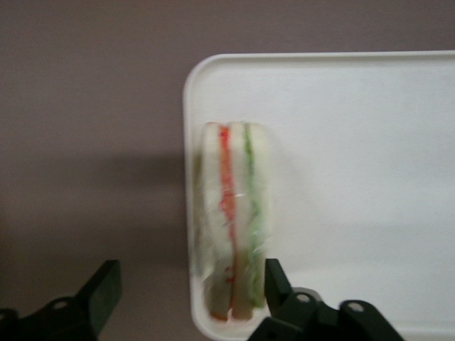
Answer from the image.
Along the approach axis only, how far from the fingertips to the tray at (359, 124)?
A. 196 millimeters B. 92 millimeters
B
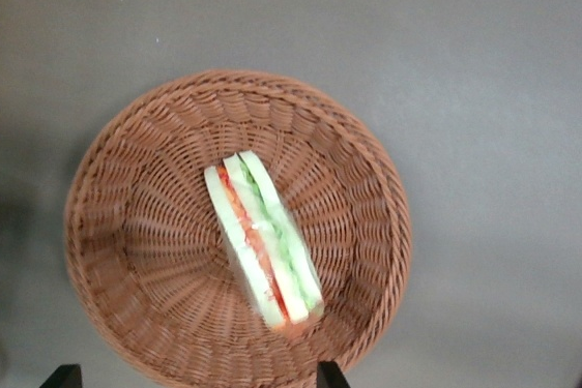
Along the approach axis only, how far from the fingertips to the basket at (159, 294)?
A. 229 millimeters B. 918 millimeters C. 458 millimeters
A
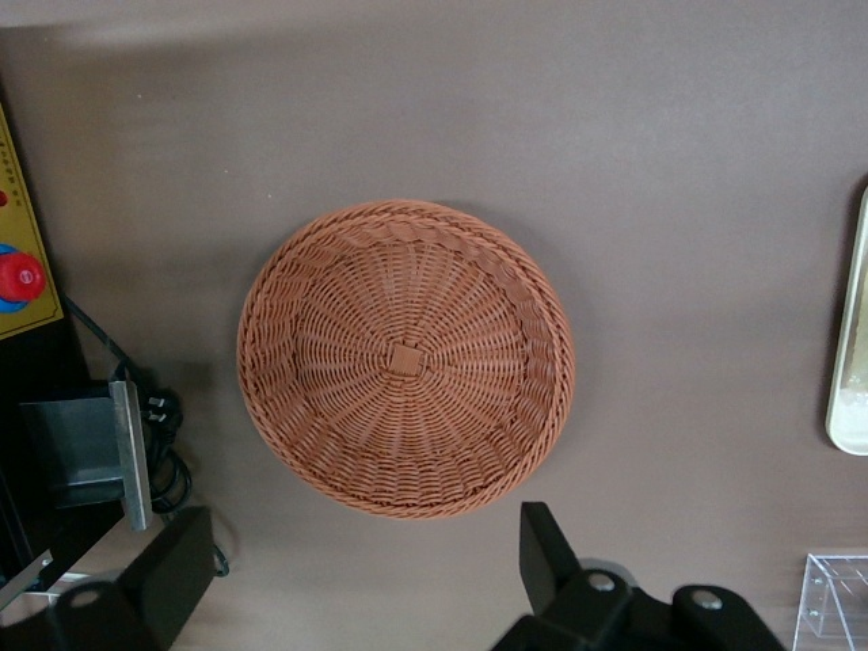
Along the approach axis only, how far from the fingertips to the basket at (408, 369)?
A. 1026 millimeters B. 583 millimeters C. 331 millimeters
C
